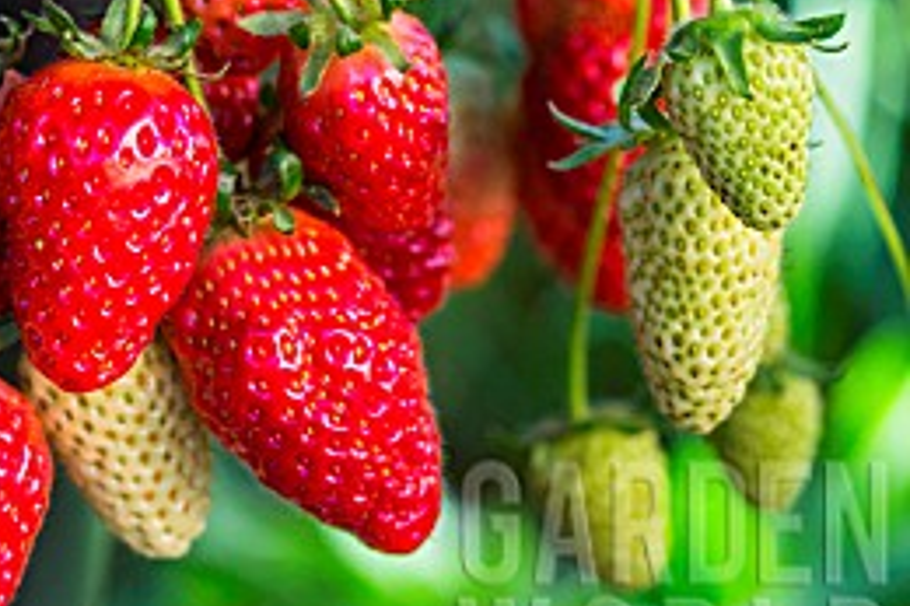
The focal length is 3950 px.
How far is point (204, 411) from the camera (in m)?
0.570
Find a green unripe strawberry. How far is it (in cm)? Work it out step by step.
Position in the image: (694, 288)
Edge pixels: (670, 138), (715, 425)
Size in pixels = sqrt((715 - 670)^2 + (425 - 138)^2) = 291 px
Actual size ≈ 4.1 cm
Depth = focal length * actual size / size in pixels = 3950 * 4.1 / 291 = 55.7 cm
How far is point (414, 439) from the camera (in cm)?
57.4
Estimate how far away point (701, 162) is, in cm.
54.9
